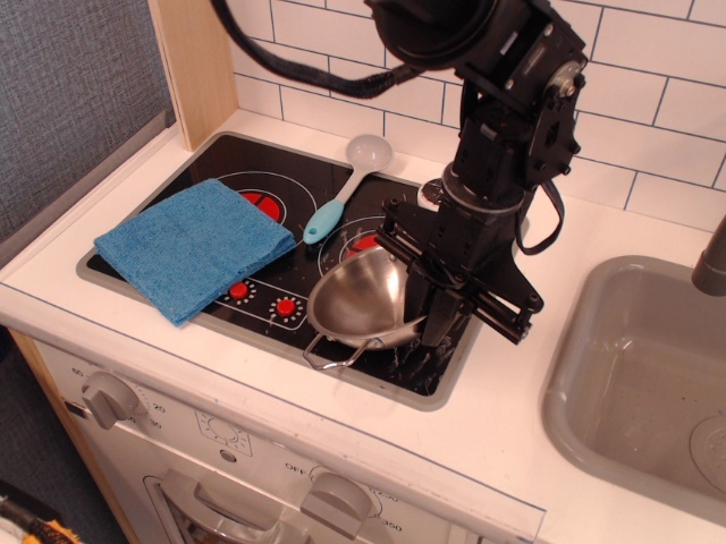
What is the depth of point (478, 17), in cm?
20.5
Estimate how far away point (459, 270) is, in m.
0.352
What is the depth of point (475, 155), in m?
0.312
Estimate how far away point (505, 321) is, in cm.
35.6
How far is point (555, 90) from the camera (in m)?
0.268
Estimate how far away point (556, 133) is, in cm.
29.6
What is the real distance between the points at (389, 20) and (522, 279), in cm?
17.3
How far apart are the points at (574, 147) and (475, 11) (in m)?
0.131
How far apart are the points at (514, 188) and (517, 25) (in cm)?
9.6
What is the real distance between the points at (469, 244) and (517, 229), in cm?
4.2
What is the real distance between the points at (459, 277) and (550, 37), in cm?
15.4
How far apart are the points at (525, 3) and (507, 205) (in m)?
0.103
